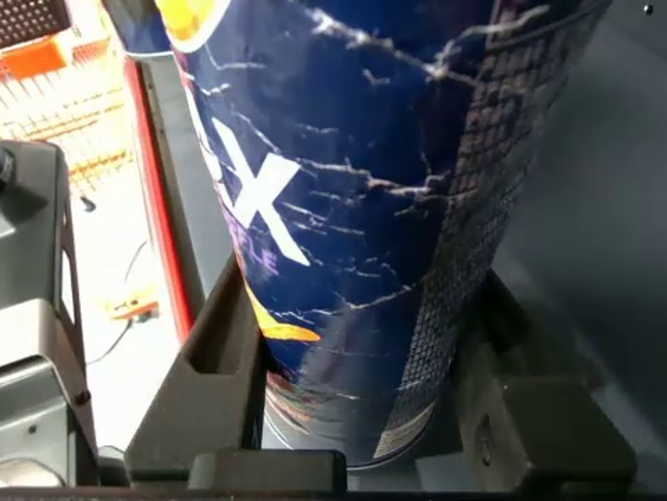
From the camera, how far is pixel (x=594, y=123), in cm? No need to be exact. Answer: Around 27 cm.
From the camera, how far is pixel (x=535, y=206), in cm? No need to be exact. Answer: Around 23 cm.
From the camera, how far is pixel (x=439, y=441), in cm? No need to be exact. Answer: Around 16 cm.
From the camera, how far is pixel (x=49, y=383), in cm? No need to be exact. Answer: Around 34 cm.
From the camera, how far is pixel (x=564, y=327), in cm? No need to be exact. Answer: Around 19 cm.
